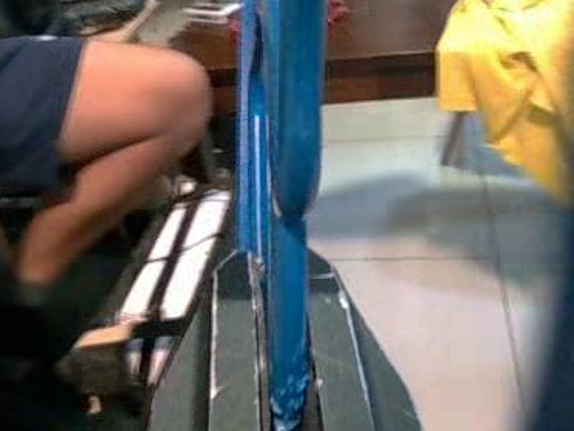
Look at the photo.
Quick one: depth of the spot at pixel [185, 119]?
A) 761 mm B) 1668 mm C) 3657 mm D) 347 mm
=> A)
What distance is the spot at pixel [176, 125] from the camera at?
A) 2383 mm B) 759 mm C) 428 mm D) 1345 mm
=> B)
Need depth of the spot at pixel [457, 19] from the camera.
A) 838 mm B) 497 mm
=> A)
Estimate the true distance between the spot at pixel [185, 119] and the spot at pixel [239, 320].
A) 337 mm B) 486 mm C) 234 mm D) 701 mm
=> D)
